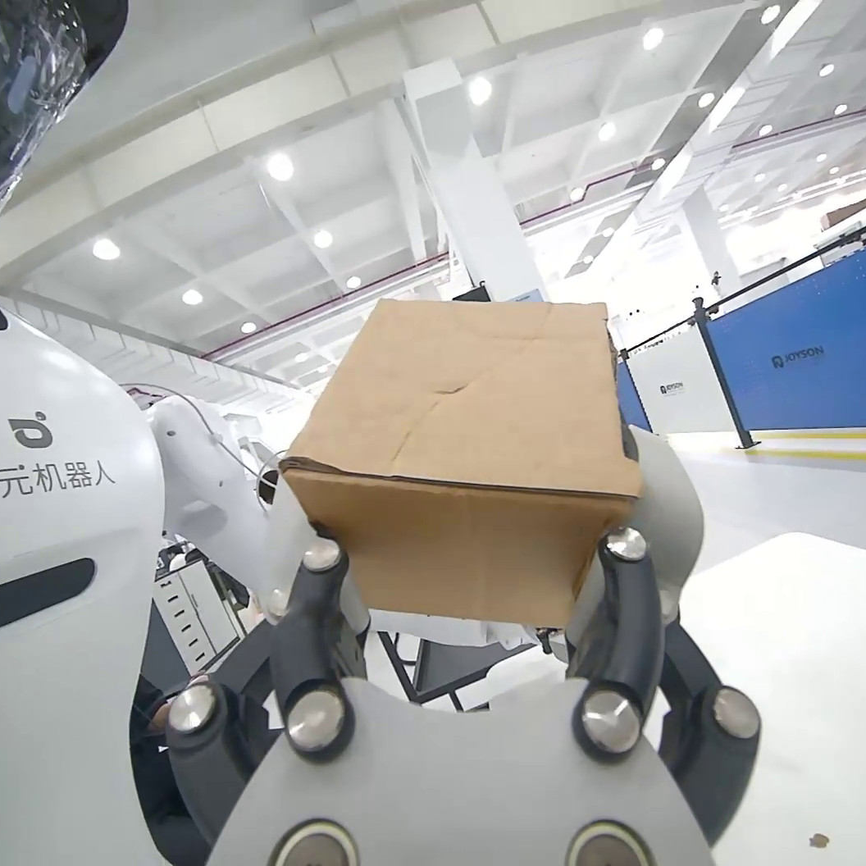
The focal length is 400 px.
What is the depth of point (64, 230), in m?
2.634
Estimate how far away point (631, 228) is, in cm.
544.3
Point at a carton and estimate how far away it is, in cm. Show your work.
Location: (467, 460)
Edges: (286, 456), (640, 467)
Size in the image = √((640 − 286)² + (467 − 456)²) = 354 px
Physical size ≈ 7.7 cm
Distance from the camera = focal length × physical size ÷ size in the image = 400 × 7.7 ÷ 354 = 8.7 cm
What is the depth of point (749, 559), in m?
0.630
